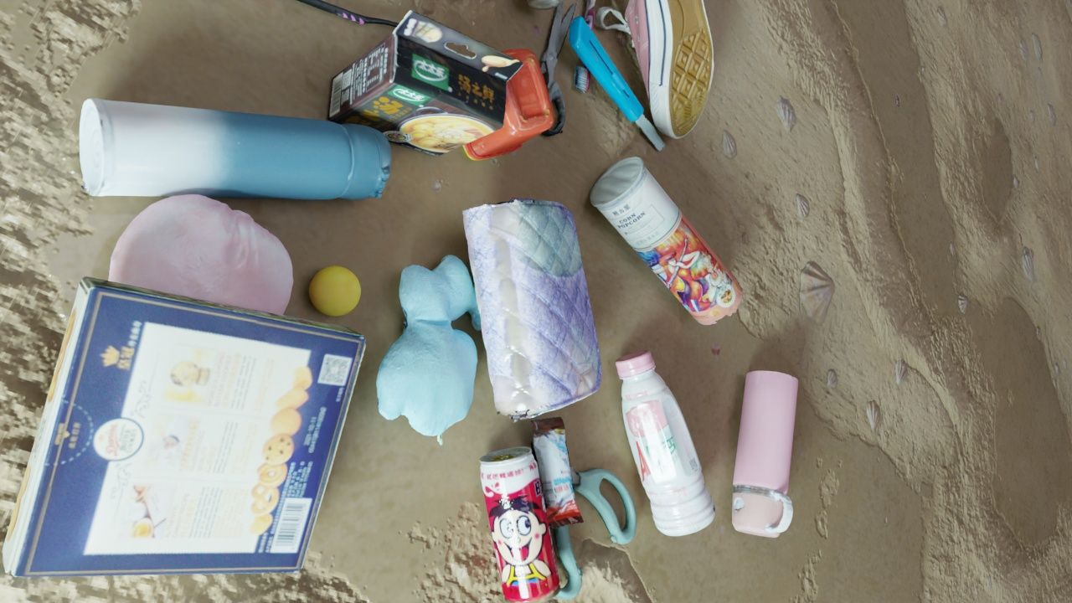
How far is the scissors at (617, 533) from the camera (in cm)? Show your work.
Edge pixels: (549, 431), (574, 598)
True size across the line of sight ~ 17.3 cm
Size in the image = sqrt((574 - 549)**2 + (598 - 431)**2) = 169 px
Focal length ~ 770 px
Distance from the camera = focal length * true size / size in the image = 770 * 17.3 / 169 = 78.8 cm
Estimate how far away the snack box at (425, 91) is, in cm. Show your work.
Edge pixels: (340, 71), (503, 125)
True size across the line of sight ~ 14.3 cm
Size in the image = sqrt((503 - 340)**2 + (125 - 71)**2) = 172 px
Distance from the camera = focal length * true size / size in the image = 770 * 14.3 / 172 = 64.0 cm
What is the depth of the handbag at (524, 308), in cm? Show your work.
Edge pixels: (515, 200), (552, 411)
True size across the line of sight ~ 20.1 cm
Size in the image = sqrt((552 - 515)**2 + (411 - 200)**2) = 214 px
Distance from the camera = focal length * true size / size in the image = 770 * 20.1 / 214 = 72.3 cm
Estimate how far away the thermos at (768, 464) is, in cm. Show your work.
Edge pixels: (767, 371), (761, 536)
True size across the line of sight ~ 20.5 cm
Size in the image = sqrt((767 - 761)**2 + (536 - 371)**2) = 165 px
Distance from the camera = focal length * true size / size in the image = 770 * 20.5 / 165 = 95.7 cm
